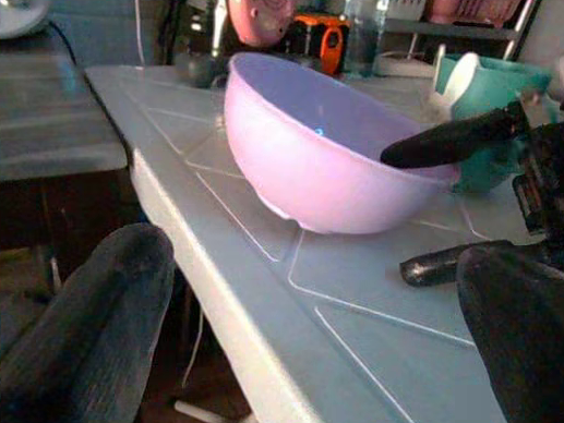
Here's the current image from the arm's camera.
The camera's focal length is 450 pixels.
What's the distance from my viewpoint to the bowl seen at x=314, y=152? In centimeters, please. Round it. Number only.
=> 20
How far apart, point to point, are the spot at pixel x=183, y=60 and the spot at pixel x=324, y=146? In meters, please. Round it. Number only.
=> 0.42
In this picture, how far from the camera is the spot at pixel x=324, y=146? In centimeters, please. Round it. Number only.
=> 19
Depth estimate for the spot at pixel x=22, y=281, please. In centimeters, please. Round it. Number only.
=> 84
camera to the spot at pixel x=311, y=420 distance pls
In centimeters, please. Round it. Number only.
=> 16
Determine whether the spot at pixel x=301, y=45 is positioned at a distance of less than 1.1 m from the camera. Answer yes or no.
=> yes
